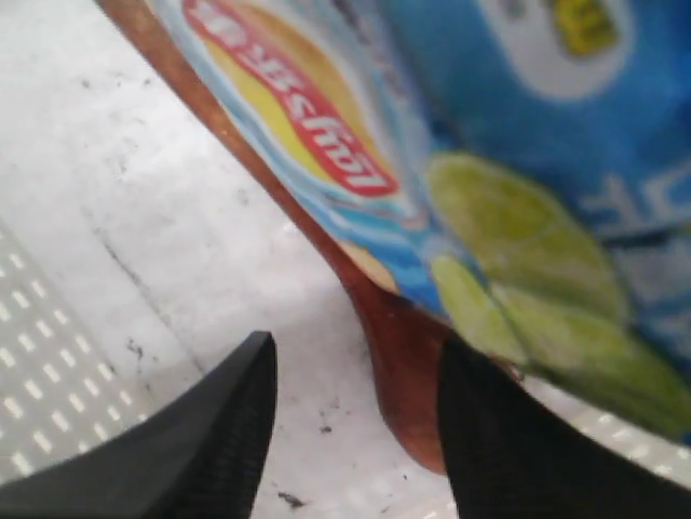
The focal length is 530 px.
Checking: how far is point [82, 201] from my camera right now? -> Roughly 14.2 cm.
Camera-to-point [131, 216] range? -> Roughly 14.3 cm.
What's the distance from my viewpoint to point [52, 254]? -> Maybe 14.5 cm.
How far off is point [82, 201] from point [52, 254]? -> My estimate is 1.7 cm.
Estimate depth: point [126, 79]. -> It's 13.5 cm away.
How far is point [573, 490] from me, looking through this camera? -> Approximately 6.2 cm.
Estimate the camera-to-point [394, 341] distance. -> Depth: 14.5 cm.
